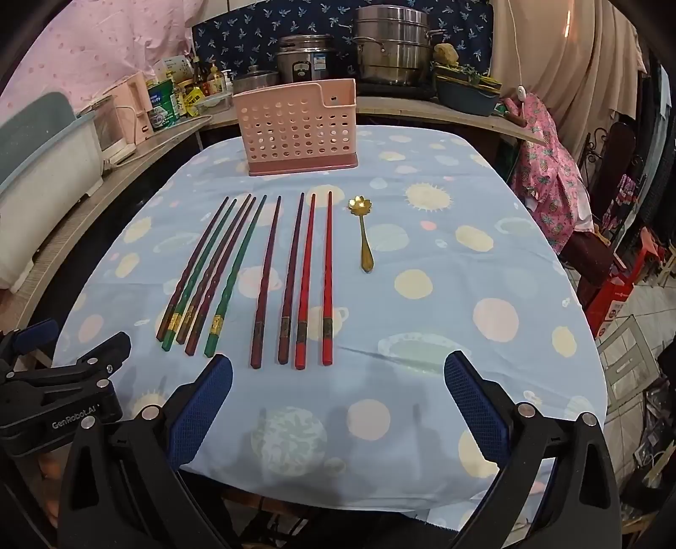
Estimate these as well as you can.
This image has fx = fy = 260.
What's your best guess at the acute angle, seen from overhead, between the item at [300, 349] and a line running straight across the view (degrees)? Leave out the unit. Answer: 89
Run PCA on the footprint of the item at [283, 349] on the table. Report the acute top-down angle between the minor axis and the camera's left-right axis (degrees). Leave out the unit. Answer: 3
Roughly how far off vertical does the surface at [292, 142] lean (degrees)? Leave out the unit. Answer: 2
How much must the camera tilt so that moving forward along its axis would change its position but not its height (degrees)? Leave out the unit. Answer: 48
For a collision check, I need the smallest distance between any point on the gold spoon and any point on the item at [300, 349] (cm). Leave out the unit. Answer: 4.3
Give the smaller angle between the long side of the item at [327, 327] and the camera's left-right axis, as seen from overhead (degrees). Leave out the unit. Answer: 89
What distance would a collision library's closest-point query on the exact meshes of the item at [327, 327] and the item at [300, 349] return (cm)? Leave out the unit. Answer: 1.2
